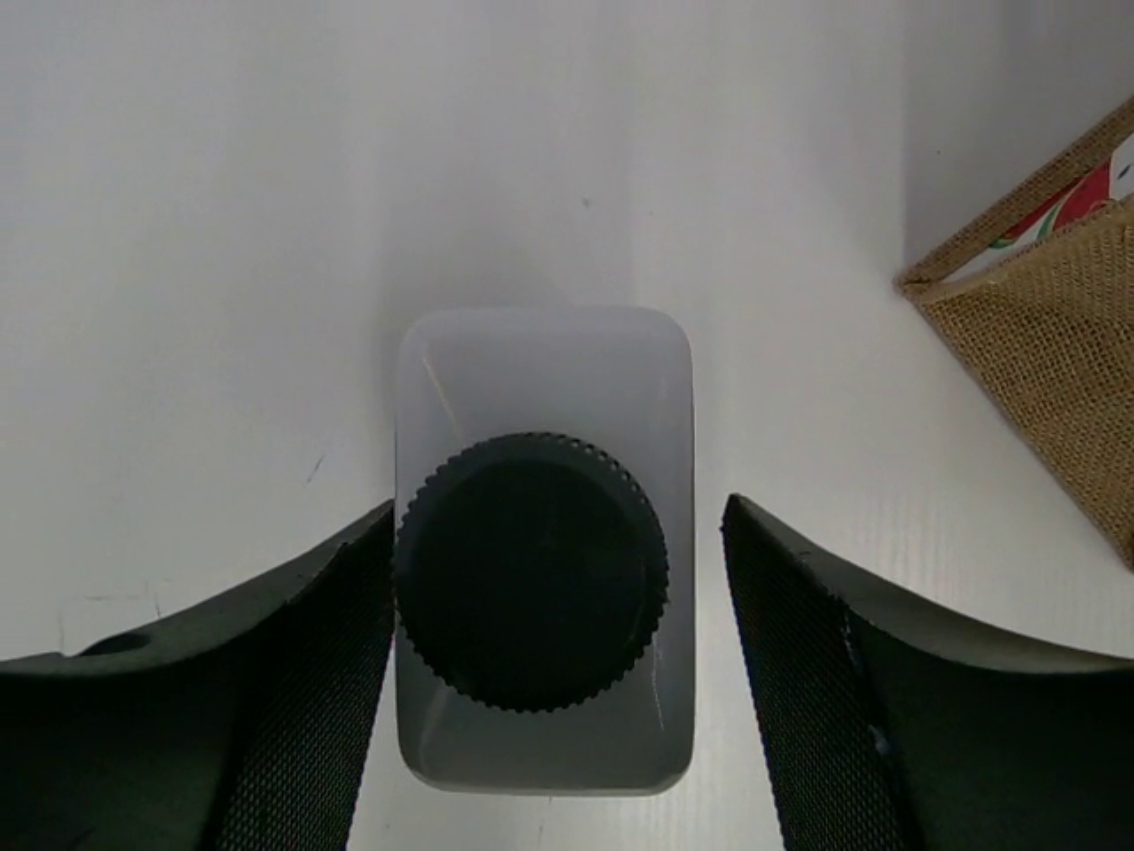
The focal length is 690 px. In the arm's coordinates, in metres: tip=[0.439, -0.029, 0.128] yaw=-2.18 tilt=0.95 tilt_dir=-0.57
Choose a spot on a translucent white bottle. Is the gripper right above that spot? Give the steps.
Translucent white bottle: at (543, 364)
Going straight down, the gripper lands at: (564, 513)
Gap right in the image ≈ 0.000 m
Gap up in the image ≈ 0.026 m
Image right, in the arm's axes = (cos(yaw), sin(yaw)) = (cos(-2.18), sin(-2.18)) = (-0.572, -0.820)
Image up, in the arm's axes = (-sin(yaw), cos(yaw)) = (0.820, -0.572)
Move = gap right × image right + gap up × image up = 0.000 × (-0.572, -0.820) + 0.026 × (0.820, -0.572) = (0.021, -0.015) m
Target = tip + move = (0.439, -0.029) + (0.021, -0.015) = (0.460, -0.044) m
Length of the move = √(0.021² + (-0.015)²) = 0.026 m
Lined up (within 0.02 m)? 0.026 ≥ 0.02, so no
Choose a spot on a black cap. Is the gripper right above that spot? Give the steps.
Black cap: at (534, 571)
Going straight down, the gripper lands at: (564, 513)
Gap right in the image ≈ 0.001 m
Gap up in the image ≈ -0.005 m
Image right, in the arm's axes = (cos(yaw), sin(yaw)) = (cos(-2.18), sin(-2.18)) = (-0.572, -0.820)
Image up, in the arm's axes = (-sin(yaw), cos(yaw)) = (0.820, -0.572)
Move = gap right × image right + gap up × image up = 0.001 × (-0.572, -0.820) + (-0.005) × (0.820, -0.572) = (-0.005, 0.002) m
Target = tip + move = (0.439, -0.029) + (-0.005, 0.002) = (0.434, -0.027) m
Length of the move = √((-0.005)² + 0.002²) = 0.005 m
Lined up (within 0.02 m)? 0.005 < 0.02, so yes
